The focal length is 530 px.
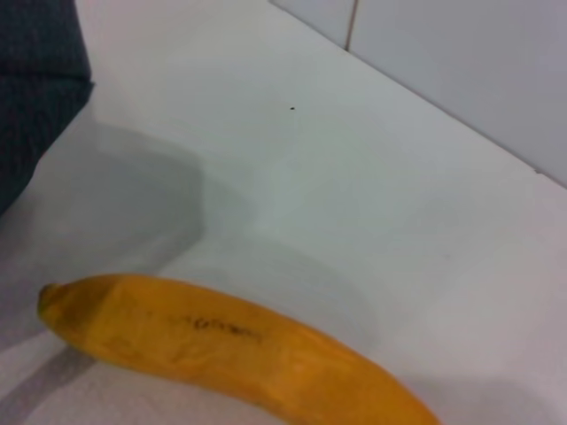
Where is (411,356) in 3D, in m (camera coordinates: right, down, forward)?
(0.051, 0.059, 0.224)

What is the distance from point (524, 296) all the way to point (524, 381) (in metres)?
0.044

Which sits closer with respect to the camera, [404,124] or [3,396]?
[3,396]

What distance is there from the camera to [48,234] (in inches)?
9.61

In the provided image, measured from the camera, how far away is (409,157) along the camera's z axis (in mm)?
301

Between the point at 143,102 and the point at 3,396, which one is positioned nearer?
the point at 3,396

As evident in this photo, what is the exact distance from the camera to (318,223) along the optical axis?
0.866 ft

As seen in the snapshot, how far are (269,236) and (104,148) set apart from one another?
0.102 metres

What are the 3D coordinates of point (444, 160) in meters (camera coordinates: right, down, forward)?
(0.087, -0.030, 0.302)

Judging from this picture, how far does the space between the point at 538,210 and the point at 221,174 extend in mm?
168

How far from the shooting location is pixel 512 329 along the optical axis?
0.787ft

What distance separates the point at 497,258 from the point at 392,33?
0.147 meters

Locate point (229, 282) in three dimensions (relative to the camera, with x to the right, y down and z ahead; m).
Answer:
(-0.027, 0.030, 0.236)

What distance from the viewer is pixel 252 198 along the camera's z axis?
0.882 ft

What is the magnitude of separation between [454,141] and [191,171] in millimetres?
152

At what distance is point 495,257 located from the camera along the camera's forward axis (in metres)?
0.264

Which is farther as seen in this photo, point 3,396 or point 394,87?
point 394,87

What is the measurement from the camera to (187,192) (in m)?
0.267

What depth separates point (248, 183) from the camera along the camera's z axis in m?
0.275

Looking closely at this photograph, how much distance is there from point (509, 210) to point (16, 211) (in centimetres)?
24.5

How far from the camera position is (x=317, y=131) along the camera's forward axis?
307 millimetres
